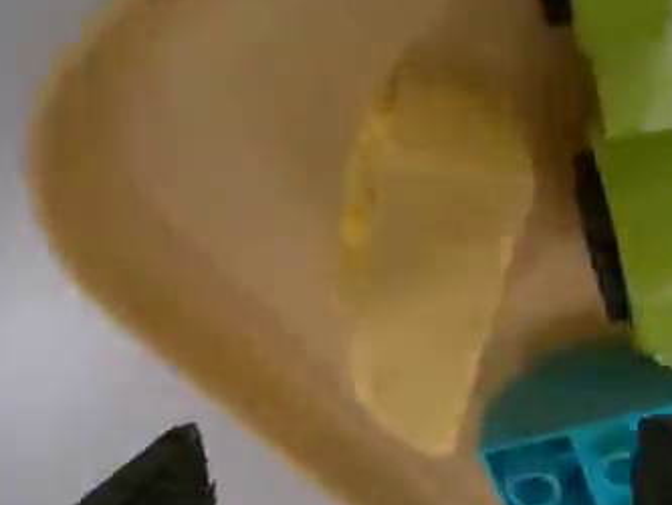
Q: How far into the scene is pixel (648, 1), counting from the camera, in cm? Digits only.
A: 9.0
Q: Which lies at a shorter distance from the camera: the pale yellow block at (444, 253) or pixel (160, 312)?
A: pale yellow block at (444, 253)
Q: Range to the blue block at (586, 477), in cm? Digits only.
A: 13.9
Q: What distance separates pixel (99, 128) from the camera, in cm? Digits only.
A: 13.3
Q: Between pixel (444, 130) and pixel (499, 346), what's closest to the camera?
A: pixel (444, 130)
Q: Distance from the blue block at (586, 477) to pixel (81, 41), in cm? Digits only.
A: 11.1
Q: What is the Euclidean distance between the pale yellow block at (444, 253) and pixel (648, 1), in cm? Digits only.
A: 4.2
Q: What distance separates pixel (81, 41) from the camera, in cm? Digits only.
A: 12.1
